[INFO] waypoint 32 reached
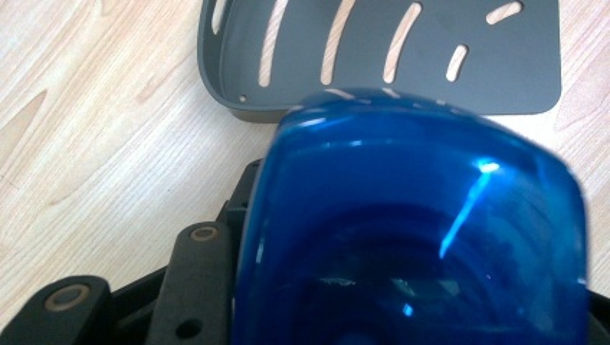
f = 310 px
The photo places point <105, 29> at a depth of 20.6 cm.
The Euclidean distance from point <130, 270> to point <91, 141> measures 9.0 cm.
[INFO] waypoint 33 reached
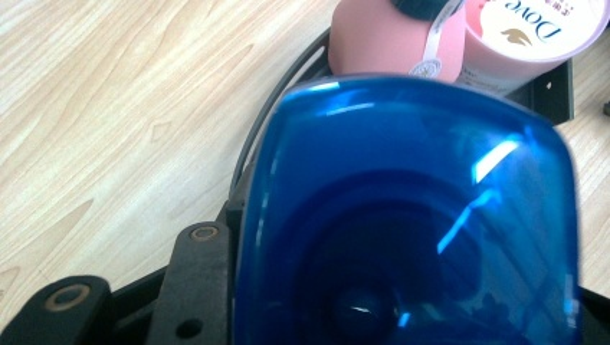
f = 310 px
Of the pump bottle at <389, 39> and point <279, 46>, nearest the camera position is the pump bottle at <389, 39>.
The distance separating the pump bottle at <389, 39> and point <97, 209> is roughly 23.9 cm.
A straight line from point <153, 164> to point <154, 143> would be 1.7 cm long.
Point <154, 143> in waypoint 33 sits 24.7 cm from the camera.
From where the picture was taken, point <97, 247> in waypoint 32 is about 20.6 cm away.
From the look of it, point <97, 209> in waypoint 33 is 24.0 cm from the camera.
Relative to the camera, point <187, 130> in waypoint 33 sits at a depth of 24.8 cm.
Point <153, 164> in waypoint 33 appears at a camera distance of 24.4 cm.
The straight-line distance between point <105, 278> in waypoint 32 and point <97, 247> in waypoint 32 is 2.1 cm.
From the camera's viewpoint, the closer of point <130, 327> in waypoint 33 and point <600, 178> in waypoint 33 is point <130, 327> in waypoint 33.
